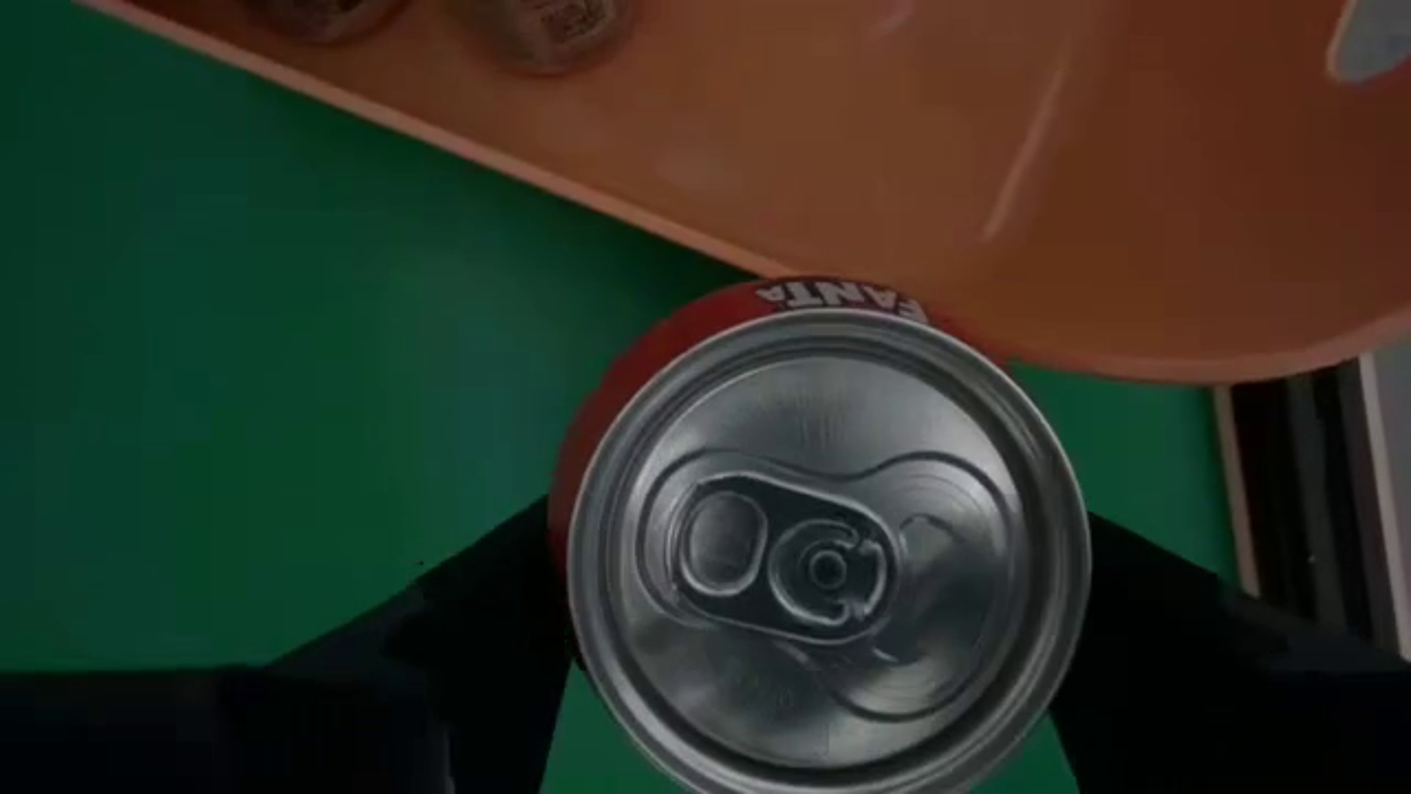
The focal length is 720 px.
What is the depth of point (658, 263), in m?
0.190
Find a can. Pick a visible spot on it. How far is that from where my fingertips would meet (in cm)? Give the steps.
Where the fingertips would meet: pixel (781, 521), depth ≈ 10.9 cm
Can: pixel (821, 517), depth ≈ 7.8 cm
Forward = object depth - fingertip depth = 7.8 - 10.9 = -3.1 cm
Right of the fingertips ≈ 0.1 cm
Down from the fingertips ≈ -0.6 cm
Distance = √(forward² + right² + down²) = √((-3.1)² + 0.1² + (-0.6)²) = 3.2 cm
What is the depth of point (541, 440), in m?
0.192
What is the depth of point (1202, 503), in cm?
19.3
